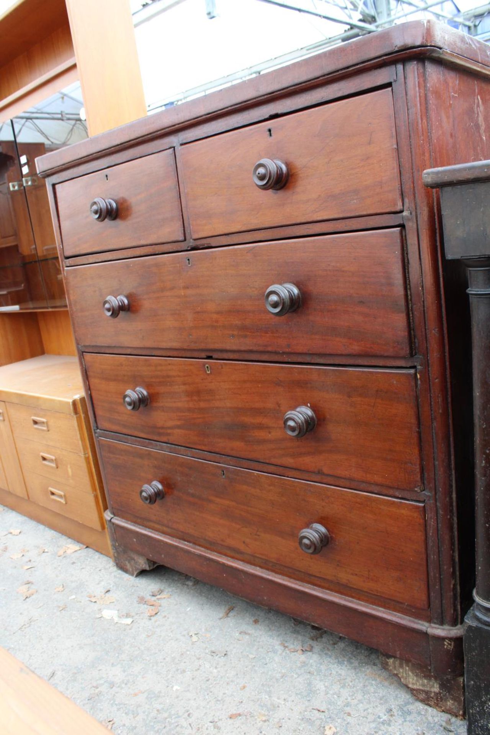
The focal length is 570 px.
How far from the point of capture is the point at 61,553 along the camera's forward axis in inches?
79.7

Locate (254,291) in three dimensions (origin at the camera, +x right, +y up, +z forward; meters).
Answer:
(0.02, 0.16, 1.20)

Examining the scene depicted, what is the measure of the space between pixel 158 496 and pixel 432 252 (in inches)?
39.1

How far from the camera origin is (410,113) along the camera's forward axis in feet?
3.00

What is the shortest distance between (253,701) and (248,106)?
4.07ft

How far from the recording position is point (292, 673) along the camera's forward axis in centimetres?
131

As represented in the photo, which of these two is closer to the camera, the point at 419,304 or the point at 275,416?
the point at 419,304

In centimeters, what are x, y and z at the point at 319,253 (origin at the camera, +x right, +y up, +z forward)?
(14, 21, 108)

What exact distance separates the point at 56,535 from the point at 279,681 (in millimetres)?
1196

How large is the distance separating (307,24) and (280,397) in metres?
6.21

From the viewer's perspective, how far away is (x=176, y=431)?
1.48 metres

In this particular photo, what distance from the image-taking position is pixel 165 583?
1751 mm

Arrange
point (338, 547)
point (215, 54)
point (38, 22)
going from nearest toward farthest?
point (338, 547) → point (38, 22) → point (215, 54)

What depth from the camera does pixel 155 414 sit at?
5.02ft

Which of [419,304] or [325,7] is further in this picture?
[325,7]

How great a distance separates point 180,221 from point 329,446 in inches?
24.0

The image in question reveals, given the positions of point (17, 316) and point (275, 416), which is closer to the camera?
point (275, 416)

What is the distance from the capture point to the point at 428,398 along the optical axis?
3.29 ft

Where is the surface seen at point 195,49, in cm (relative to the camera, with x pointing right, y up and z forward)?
(-48, 312, 563)

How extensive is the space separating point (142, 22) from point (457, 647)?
5517 mm

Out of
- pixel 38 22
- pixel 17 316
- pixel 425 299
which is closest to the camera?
pixel 425 299

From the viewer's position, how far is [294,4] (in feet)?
17.8

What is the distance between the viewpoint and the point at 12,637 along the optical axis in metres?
1.60
